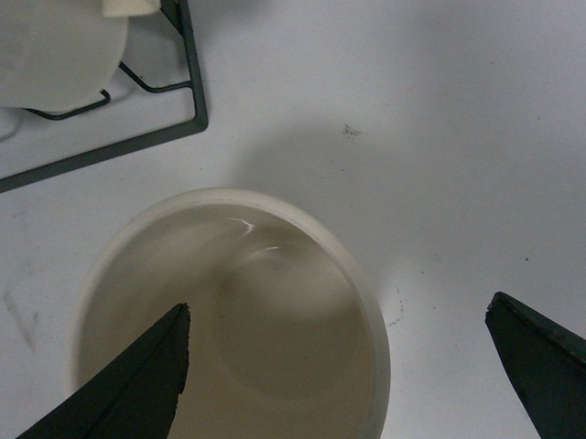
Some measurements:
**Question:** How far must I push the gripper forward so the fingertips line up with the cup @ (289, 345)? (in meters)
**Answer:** 0.049

